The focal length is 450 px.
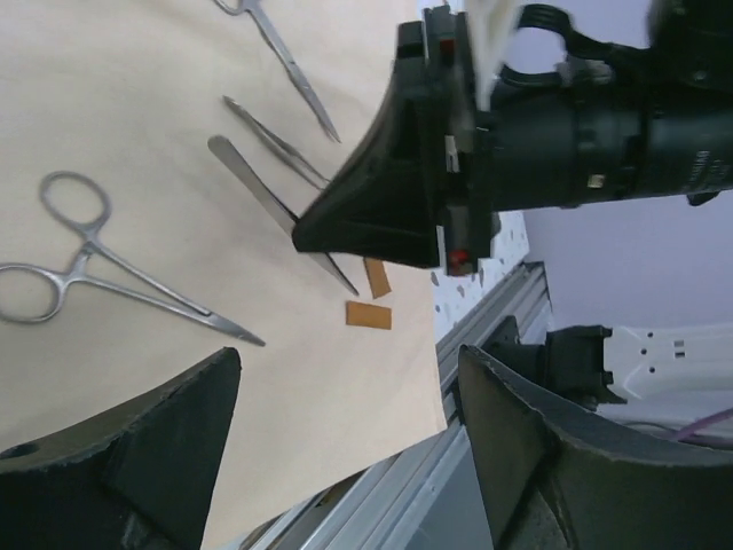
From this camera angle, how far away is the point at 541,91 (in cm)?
17.2

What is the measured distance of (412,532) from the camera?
0.394m

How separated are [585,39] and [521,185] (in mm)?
60

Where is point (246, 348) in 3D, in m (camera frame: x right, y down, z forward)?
(-0.076, 0.042, 0.268)

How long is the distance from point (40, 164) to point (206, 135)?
0.089m

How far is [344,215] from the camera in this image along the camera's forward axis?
0.727ft

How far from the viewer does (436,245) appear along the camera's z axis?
21.6cm

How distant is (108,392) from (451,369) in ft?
1.157

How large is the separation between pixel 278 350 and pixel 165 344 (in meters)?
0.077

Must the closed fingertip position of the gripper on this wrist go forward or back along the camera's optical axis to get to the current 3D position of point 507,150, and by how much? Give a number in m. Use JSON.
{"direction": "forward", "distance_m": 0.024}

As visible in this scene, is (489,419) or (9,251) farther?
(9,251)

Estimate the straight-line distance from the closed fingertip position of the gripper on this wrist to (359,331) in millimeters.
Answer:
208

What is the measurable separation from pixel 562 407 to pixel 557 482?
0.022m

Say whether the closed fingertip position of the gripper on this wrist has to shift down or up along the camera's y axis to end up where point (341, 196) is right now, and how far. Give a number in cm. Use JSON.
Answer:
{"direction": "up", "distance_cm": 6.3}

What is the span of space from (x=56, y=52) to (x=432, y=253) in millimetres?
194

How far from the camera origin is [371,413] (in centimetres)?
36.0

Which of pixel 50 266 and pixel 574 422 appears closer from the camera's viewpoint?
pixel 574 422

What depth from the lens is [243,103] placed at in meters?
0.280

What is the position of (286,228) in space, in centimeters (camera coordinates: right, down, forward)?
(-5.9, -3.4, 30.2)

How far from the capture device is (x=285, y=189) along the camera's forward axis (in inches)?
11.97

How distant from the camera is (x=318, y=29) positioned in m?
0.345

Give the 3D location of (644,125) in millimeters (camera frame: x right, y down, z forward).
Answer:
(100, -57, 164)

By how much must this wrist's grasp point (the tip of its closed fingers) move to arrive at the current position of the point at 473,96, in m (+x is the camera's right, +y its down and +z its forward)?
(0.043, -0.087, 0.005)

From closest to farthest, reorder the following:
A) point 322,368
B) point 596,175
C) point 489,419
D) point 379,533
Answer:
point 489,419
point 596,175
point 322,368
point 379,533

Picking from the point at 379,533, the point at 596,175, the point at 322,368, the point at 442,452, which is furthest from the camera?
the point at 442,452

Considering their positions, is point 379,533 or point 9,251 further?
point 379,533

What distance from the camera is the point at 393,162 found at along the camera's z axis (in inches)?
7.24
